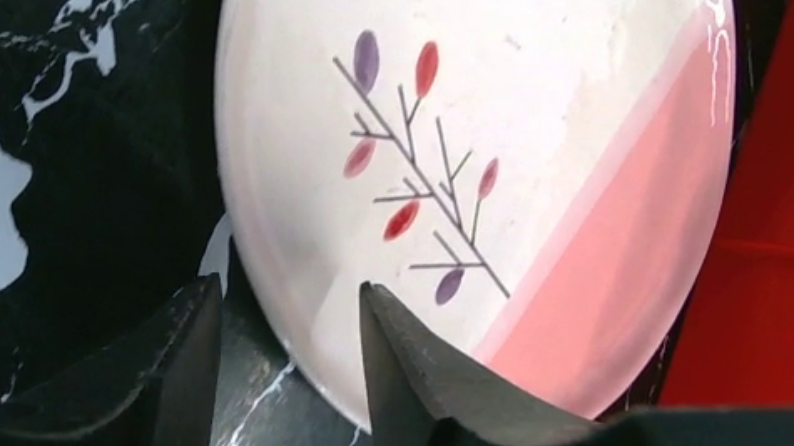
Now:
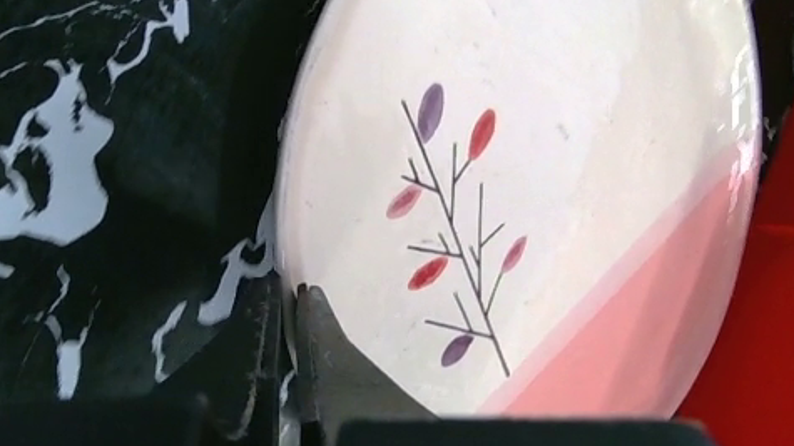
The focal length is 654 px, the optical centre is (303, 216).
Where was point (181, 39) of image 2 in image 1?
[106, 71]
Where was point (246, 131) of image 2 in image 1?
[183, 168]
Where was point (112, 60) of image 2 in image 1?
[28, 97]
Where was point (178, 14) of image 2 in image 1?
[102, 44]
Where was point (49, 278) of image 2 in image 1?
out of view
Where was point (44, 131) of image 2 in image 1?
out of view
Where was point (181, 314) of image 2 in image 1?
hidden
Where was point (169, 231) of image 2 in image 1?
[100, 281]
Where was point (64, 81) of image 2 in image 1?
out of view
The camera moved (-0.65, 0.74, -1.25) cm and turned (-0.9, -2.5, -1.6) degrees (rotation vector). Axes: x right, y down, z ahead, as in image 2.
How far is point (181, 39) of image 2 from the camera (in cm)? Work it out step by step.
In image 1: (106, 71)
Lens distortion: small
With the camera's turn undone = (106, 71) rotated by (0.9, 2.5, 1.6) degrees = (140, 57)
Shift in x = 140 - 181 = -41 px
Pixels from centre = 140 - 303 = -163 px
Depth = (focal length * move right - pixels from centre * move ahead) / shift = (654 * (-0.65) - (-163) * (-1.25)) / (-41) = (-425.1 - 203.75) / (-41) = -628.85 / (-41) = 15.3 cm
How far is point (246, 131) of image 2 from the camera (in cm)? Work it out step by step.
In image 1: (183, 168)
Lens distortion: small
With the camera's turn undone = (183, 168) rotated by (0.9, 2.5, 1.6) degrees = (214, 155)
Shift in x = 214 - 246 = -32 px
Pixels from centre = 214 - 303 = -89 px
Depth = (focal length * move right - pixels from centre * move ahead) / shift = (654 * (-0.65) - (-89) * (-1.25)) / (-32) = (-425.1 - 111.25) / (-32) = -536.35 / (-32) = 16.8 cm
